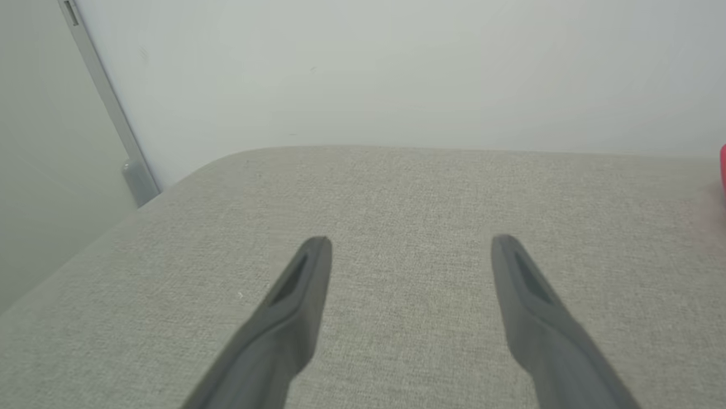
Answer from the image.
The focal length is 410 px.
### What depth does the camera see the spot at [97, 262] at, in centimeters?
35.9

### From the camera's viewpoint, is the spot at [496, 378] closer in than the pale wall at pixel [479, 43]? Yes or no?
Yes

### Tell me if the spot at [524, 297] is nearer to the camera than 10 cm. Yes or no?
Yes

